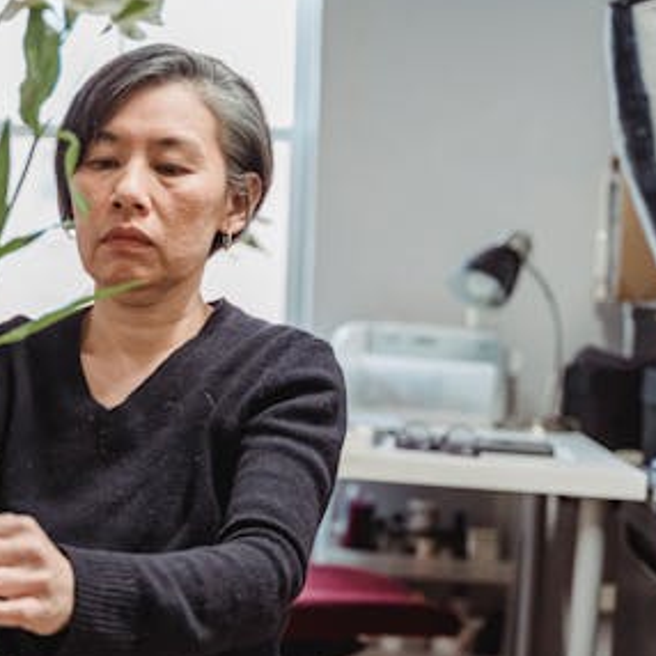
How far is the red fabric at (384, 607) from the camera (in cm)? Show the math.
Edge pixels: (287, 624), (459, 619)
Actual size ≈ 33.9 cm
Size in pixels = √((459 − 287)² + (624 − 619)²) = 172 px
Focal length ≈ 1480 px
Depth = focal length × actual size / size in pixels = 1480 × 33.9 / 172 = 291.7 cm
